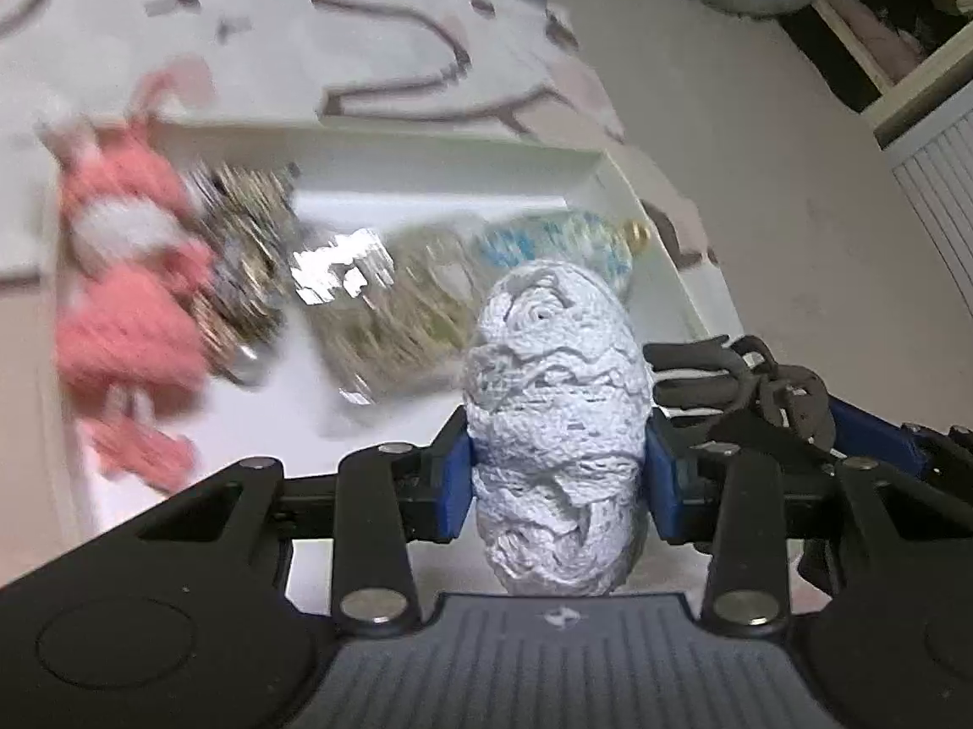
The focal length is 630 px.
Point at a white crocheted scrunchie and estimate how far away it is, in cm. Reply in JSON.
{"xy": [554, 373], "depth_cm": 12.5}
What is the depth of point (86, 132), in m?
0.187
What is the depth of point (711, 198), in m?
0.574
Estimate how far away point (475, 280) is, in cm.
29.8
